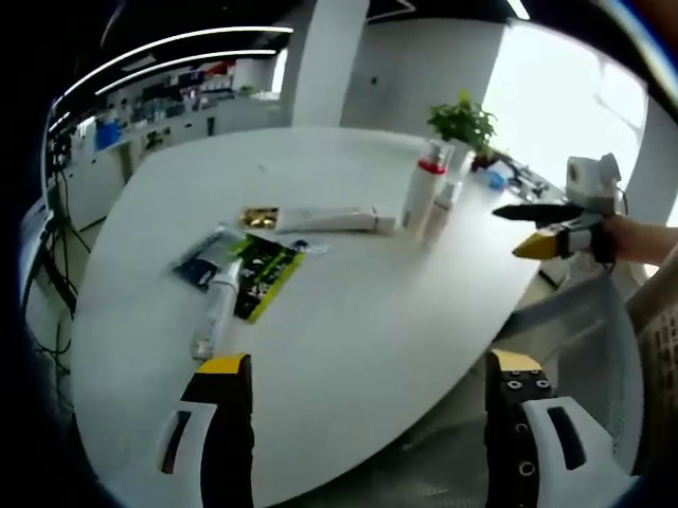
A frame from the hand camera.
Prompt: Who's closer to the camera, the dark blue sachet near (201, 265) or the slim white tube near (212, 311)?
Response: slim white tube

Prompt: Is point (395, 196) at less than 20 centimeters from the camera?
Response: nope

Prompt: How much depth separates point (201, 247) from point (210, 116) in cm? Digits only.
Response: 114.3

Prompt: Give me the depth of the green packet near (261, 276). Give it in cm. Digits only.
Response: 24.9

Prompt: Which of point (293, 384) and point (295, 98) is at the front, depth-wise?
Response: point (293, 384)

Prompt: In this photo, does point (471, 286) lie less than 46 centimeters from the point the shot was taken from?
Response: yep

